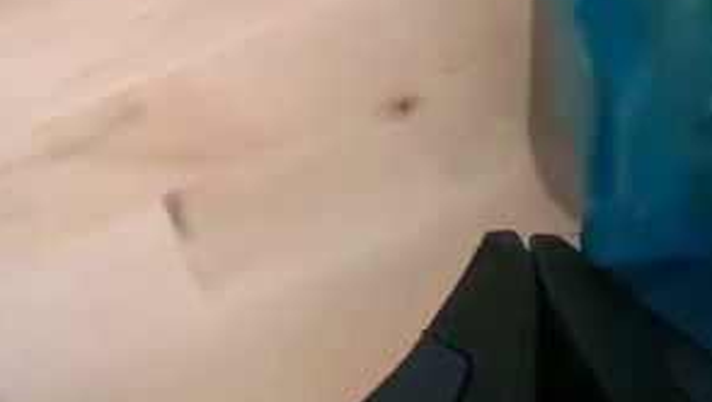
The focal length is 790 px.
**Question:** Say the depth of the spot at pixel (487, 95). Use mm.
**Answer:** 309 mm.

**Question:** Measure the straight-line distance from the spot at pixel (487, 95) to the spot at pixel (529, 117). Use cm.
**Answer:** Around 1.9 cm.

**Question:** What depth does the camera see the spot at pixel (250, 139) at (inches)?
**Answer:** Looks like 12.3 in.

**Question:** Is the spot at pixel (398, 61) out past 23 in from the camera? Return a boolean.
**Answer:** False

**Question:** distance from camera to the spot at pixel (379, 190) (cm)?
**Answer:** Estimated at 30.9 cm.

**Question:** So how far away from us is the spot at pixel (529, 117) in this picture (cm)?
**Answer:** Its depth is about 30.8 cm.

